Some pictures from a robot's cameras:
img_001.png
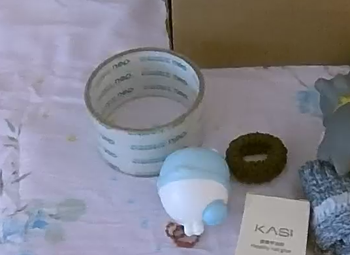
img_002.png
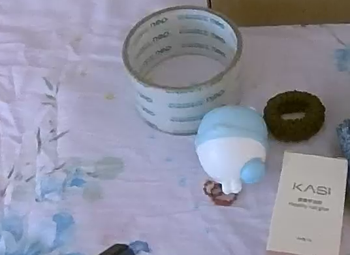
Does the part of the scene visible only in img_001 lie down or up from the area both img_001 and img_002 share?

Up.

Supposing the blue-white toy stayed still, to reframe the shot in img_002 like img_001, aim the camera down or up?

Up.

